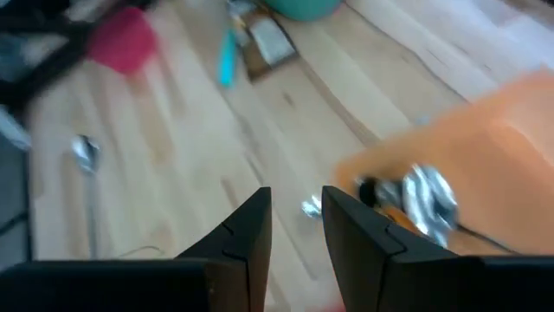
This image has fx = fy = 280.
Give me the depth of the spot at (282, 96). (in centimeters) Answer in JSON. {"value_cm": 36.9}
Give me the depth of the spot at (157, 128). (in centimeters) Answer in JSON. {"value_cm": 42.8}
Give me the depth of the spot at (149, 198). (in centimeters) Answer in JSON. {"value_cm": 38.6}
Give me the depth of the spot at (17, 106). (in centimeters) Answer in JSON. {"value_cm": 57.4}
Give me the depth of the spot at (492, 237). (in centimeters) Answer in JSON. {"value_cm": 24.2}
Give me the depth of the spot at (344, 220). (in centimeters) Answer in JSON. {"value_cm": 8.1}
